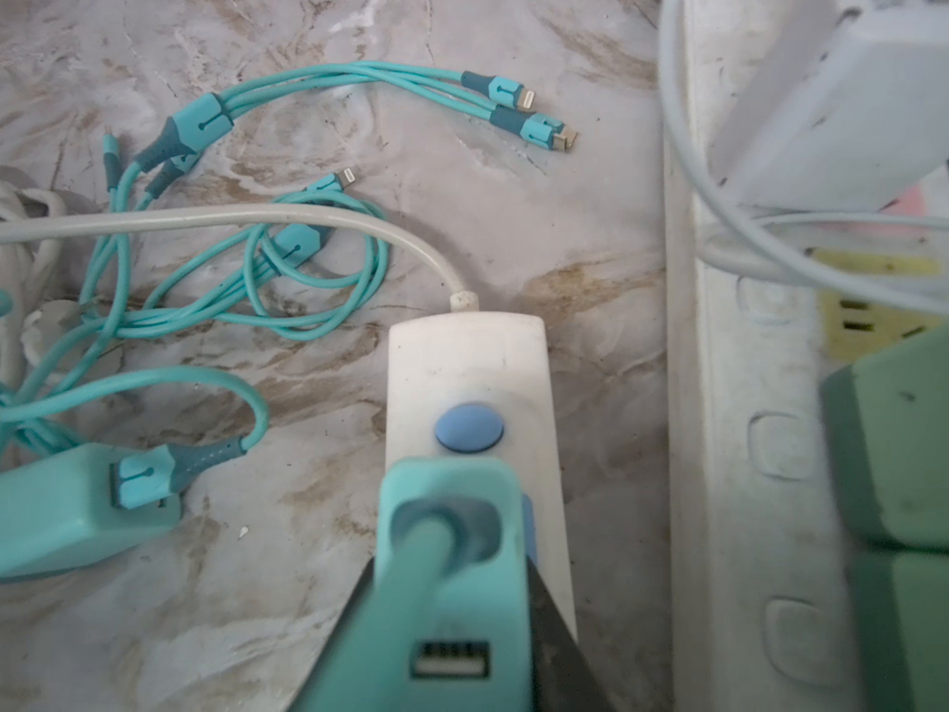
Operator: Identify whether the larger white power strip near (889, 75) is left or right of the gripper in the image.
Robot: right
Operator: Report the distance the larger white power strip near (889, 75) lies ahead of the fingertips along the gripper's heading. Answer in mm. Just the number.
Robot: 44
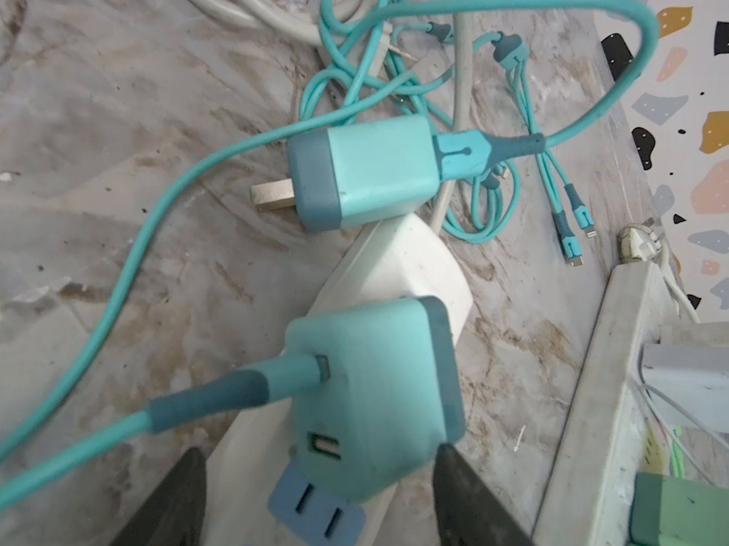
Operator: Identify whether the teal plug near (372, 424) is left or right of the gripper in the image.
Robot: right
